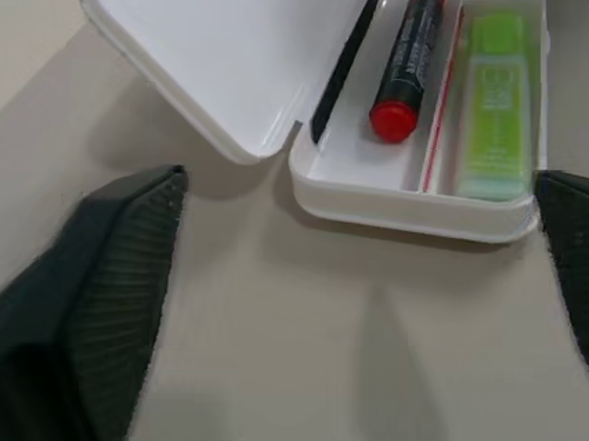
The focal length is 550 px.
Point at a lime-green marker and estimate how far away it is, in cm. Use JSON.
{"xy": [494, 170], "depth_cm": 18.6}
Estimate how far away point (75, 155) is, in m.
0.252
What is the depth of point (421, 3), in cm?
26.8
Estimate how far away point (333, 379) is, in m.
0.158
